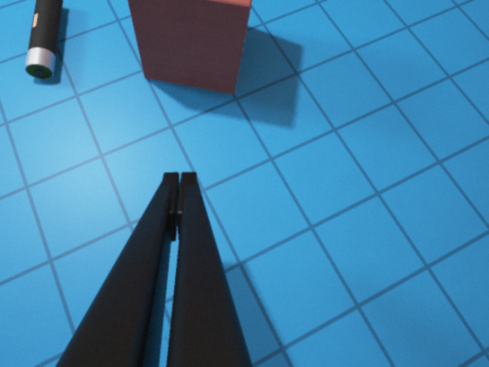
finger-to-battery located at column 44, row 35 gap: 16.3 cm
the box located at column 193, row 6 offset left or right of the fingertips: right 0.5 cm
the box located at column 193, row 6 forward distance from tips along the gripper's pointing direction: 5.6 cm
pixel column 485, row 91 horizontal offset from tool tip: right 21.1 cm
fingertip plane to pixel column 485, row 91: 11.2 cm
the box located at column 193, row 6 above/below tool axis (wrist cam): up 7.3 cm
